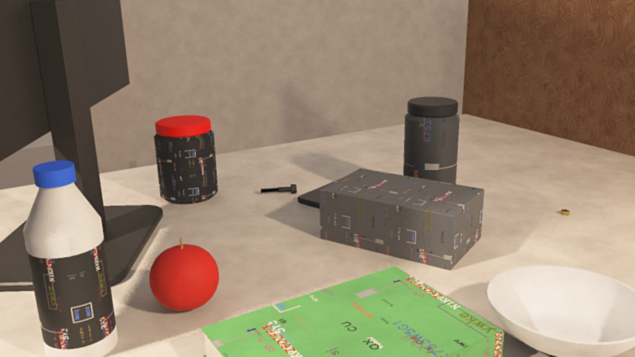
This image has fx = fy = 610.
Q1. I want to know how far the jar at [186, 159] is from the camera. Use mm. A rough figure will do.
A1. Depth: 822mm.

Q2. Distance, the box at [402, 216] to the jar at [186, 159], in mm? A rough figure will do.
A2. About 323mm.

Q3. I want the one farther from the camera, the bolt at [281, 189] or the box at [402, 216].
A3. It's the bolt.

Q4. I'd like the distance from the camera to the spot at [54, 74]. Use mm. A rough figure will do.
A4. Its depth is about 629mm.

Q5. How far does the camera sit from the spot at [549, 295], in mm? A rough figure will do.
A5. It's 564mm away.

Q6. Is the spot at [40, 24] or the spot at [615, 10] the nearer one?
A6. The nearer one is the spot at [40, 24].

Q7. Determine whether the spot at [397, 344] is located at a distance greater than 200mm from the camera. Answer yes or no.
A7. Yes.

